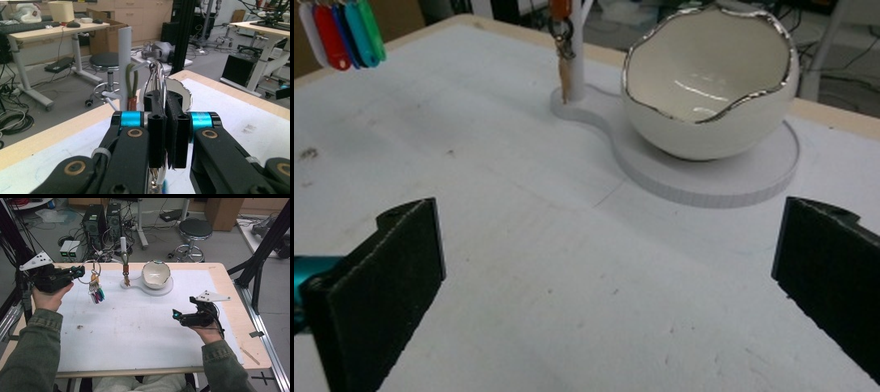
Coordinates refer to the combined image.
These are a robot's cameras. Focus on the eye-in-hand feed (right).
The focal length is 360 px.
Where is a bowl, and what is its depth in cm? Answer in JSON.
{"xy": [709, 88], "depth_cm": 33.6}
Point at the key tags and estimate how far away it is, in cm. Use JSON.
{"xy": [343, 32], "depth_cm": 25.6}
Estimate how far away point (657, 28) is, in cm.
31.5
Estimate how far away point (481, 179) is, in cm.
33.1
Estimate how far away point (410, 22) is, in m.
1.60
